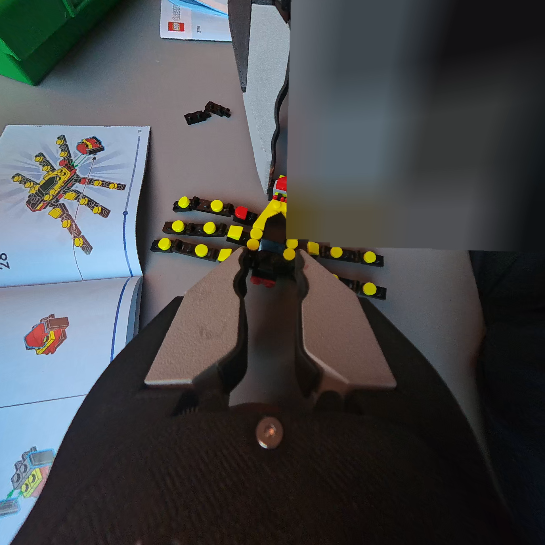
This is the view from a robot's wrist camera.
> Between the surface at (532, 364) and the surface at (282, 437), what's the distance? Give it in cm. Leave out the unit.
17.8
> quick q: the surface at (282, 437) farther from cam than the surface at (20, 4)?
nope
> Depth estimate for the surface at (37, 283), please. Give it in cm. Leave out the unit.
14.3
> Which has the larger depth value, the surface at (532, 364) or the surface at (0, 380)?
surface at (532, 364)
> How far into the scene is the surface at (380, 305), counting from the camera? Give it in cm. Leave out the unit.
16.4
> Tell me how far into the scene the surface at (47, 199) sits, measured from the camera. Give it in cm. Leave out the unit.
14.9
